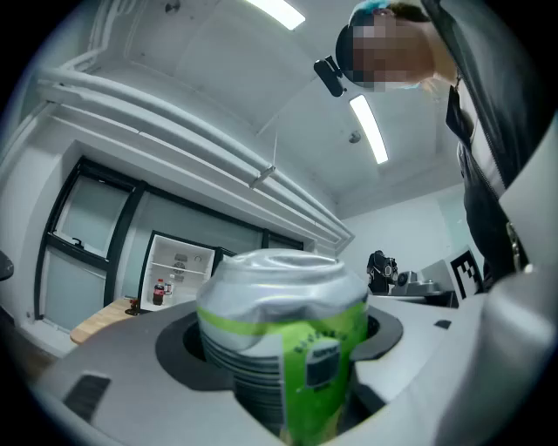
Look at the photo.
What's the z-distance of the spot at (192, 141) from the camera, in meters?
0.86 metres
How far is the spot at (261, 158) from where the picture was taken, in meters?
1.11 metres
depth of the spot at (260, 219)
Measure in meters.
1.71 metres
